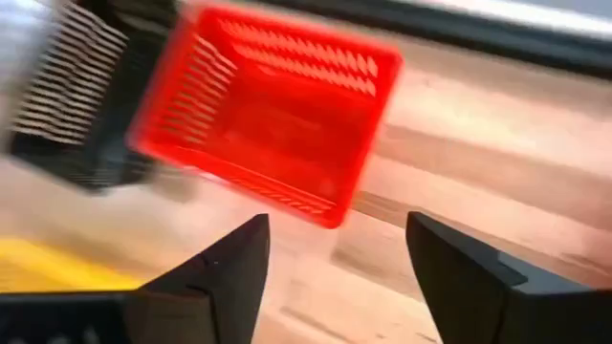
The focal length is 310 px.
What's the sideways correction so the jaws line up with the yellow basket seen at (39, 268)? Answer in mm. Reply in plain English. To line the gripper up with the yellow basket seen at (39, 268), it needs to move 243 millimetres left.
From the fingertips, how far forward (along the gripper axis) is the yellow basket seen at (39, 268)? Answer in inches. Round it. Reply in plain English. Along where the gripper points, the separation between its tips and the yellow basket seen at (39, 268) is 5 inches.
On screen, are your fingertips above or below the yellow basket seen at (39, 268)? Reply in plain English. In the image, the fingertips are above the yellow basket seen at (39, 268).
